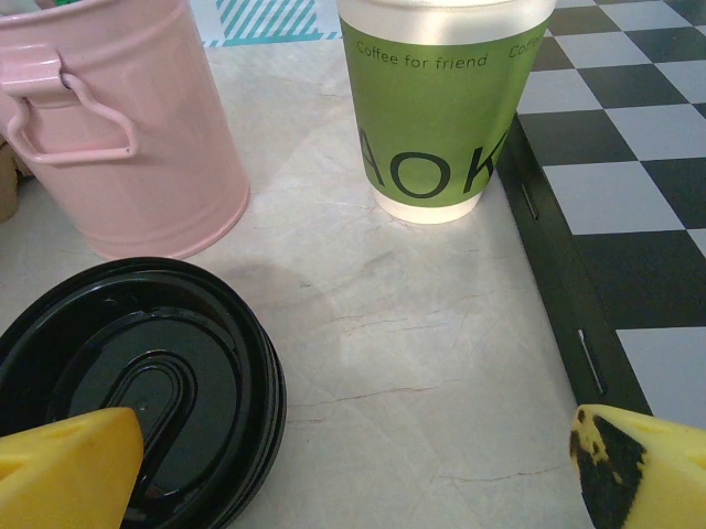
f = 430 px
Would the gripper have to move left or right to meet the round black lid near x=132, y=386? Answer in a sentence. In the photo, the round black lid near x=132, y=386 is found to the left of the gripper.
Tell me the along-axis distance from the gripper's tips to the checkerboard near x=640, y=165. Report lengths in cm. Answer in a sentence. The along-axis distance from the fingertips to the checkerboard near x=640, y=165 works out to 11.1 cm.
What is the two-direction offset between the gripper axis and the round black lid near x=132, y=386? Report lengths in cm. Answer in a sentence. In gripper coordinates, pointing the fingers straight at the round black lid near x=132, y=386 calls for a shift of 7.4 cm to the left and 2.7 cm down.
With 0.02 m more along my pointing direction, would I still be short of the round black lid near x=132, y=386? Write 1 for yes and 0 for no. 1
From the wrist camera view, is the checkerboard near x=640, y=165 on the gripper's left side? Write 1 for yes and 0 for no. 0
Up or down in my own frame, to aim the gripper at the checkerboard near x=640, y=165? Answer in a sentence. To aim directly at the checkerboard near x=640, y=165, the end effector must shift, in its own frame, up.
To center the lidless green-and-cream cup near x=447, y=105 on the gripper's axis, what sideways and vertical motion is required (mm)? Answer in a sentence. To center the lidless green-and-cream cup near x=447, y=105 on the tool axis, the gripper moves 35 mm to the right and 55 mm up.
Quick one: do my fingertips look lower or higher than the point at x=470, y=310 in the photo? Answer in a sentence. In the photo, the fingertips appear lower than the point at x=470, y=310.
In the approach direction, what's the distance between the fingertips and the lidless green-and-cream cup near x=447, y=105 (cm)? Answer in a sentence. Measured along the approach axis, the fingertips are short of the lidless green-and-cream cup near x=447, y=105 by 10.4 cm.
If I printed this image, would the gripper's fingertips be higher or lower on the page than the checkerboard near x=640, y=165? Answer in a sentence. In the image, the gripper's fingertips appear lower than the checkerboard near x=640, y=165.
